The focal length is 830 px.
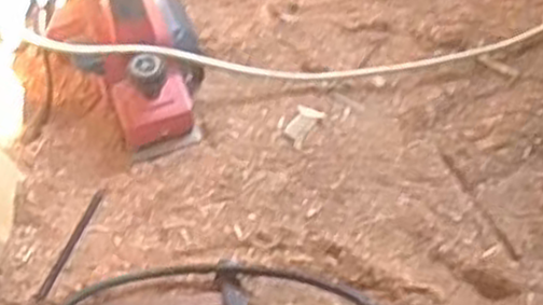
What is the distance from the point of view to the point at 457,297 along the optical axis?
835 mm

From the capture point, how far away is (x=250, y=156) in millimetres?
905

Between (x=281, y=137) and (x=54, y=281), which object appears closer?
(x=54, y=281)

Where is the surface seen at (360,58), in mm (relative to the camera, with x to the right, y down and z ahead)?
(107, -113, 1002)

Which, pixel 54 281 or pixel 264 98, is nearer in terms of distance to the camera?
pixel 54 281

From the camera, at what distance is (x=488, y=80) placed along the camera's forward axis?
0.979m

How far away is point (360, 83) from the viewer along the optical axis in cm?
97.6

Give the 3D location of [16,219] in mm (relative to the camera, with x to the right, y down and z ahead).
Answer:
(-258, 68, 838)

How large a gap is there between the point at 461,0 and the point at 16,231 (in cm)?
60.6

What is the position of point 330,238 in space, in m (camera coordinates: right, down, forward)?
(0.060, 0.088, 0.857)

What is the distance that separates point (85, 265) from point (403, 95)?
40.8cm

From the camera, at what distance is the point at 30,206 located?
849 mm

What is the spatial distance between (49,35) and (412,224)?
1.477ft

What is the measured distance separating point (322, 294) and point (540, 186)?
0.269 m

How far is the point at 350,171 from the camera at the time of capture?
90.4 centimetres

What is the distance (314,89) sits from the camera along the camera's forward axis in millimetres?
957

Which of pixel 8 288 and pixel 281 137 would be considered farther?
pixel 281 137

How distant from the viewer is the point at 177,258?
33.25 inches

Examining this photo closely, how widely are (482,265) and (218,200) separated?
0.278 metres

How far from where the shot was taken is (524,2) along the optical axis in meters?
1.050

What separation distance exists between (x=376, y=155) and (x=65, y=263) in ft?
1.152
